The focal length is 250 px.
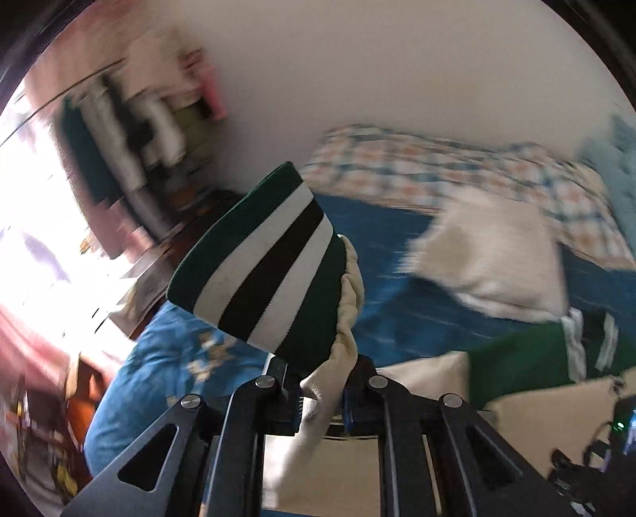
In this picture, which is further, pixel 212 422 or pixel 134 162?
pixel 134 162

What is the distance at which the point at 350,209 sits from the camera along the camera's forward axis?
53.7 cm

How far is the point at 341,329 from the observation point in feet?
0.325

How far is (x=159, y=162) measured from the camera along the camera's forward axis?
94.3 cm

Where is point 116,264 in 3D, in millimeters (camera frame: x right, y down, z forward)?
(-1243, -28, 1111)

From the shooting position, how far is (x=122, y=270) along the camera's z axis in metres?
1.114

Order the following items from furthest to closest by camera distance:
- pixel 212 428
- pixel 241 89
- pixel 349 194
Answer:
pixel 241 89 → pixel 349 194 → pixel 212 428

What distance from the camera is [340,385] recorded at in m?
0.086

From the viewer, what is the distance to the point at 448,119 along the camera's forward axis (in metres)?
0.799

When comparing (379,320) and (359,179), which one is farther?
(359,179)

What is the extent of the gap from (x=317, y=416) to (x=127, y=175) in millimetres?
1226

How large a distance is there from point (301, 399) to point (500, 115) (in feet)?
3.823

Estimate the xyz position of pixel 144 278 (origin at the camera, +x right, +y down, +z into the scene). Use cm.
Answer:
(-96.3, 5.3, 109.3)

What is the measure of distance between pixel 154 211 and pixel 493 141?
5.286 feet

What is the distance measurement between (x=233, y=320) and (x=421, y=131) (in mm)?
1146

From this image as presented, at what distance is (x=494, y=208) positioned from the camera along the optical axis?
0.350 meters

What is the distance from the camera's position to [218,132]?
1340 millimetres

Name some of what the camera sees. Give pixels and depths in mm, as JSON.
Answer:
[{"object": "clothes rack", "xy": [131, 151], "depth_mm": 755}, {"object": "plaid quilt", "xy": [437, 179], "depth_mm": 588}, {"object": "cream cushion", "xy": [489, 259], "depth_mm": 307}]
